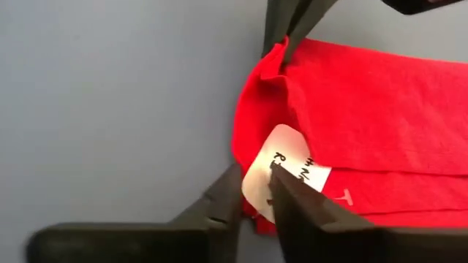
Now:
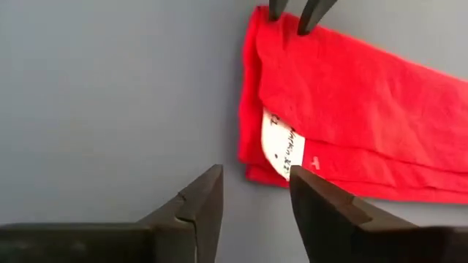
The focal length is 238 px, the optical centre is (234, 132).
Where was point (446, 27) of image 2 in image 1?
out of view
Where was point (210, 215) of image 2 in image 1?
on the gripper
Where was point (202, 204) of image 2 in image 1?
on the gripper
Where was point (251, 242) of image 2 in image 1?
out of view
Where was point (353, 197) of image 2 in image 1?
on the gripper
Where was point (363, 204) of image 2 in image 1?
on the gripper
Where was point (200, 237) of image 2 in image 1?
on the gripper
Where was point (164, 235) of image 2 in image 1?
on the gripper
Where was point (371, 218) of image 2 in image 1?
on the gripper
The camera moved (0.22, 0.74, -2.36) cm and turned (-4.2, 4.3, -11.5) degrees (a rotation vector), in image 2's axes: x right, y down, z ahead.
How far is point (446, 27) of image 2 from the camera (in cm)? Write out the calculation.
Same point in image 1: out of view, so can't triangulate
Depth ≈ 27.5 cm
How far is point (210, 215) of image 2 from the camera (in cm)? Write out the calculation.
Same point in image 1: it moves with the camera, so can't triangulate
Depth ≈ 7.8 cm
